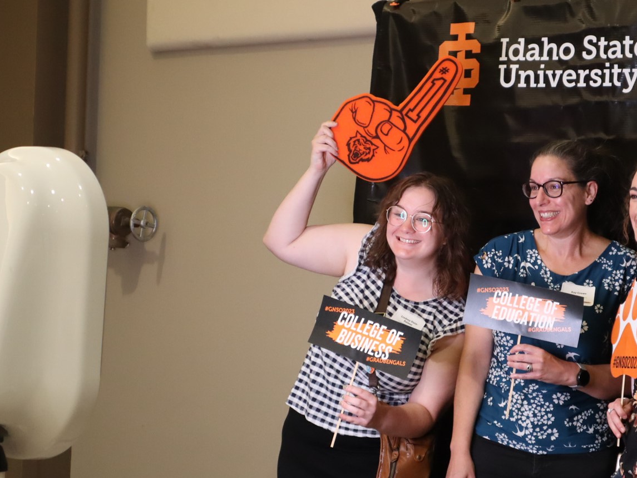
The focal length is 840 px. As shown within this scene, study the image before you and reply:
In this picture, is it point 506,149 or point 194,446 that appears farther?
point 194,446

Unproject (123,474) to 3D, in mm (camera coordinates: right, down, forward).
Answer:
(-784, 954, 3453)

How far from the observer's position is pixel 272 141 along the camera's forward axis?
3.22 meters

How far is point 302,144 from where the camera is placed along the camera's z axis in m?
3.16

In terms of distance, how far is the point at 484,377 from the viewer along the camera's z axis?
7.12 ft

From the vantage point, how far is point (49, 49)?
3553 mm

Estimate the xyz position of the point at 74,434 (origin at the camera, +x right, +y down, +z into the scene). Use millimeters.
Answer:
(-262, 210, 924)

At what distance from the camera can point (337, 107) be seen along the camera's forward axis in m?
3.12

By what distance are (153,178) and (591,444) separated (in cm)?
213

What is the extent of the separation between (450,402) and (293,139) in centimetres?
131

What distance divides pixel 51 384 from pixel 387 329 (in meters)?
1.26

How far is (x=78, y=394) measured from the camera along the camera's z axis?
0.89 metres

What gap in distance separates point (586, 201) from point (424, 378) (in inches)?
25.0

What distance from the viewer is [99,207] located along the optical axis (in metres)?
0.90

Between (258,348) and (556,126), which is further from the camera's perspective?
(258,348)

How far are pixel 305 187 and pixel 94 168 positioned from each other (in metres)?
1.56

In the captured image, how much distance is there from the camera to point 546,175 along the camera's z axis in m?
2.14

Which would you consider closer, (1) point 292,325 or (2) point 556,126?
(2) point 556,126

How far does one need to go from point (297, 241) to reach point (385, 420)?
2.02 feet

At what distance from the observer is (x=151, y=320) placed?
345 centimetres

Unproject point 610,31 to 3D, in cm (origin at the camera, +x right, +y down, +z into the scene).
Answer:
(86, -62, 242)
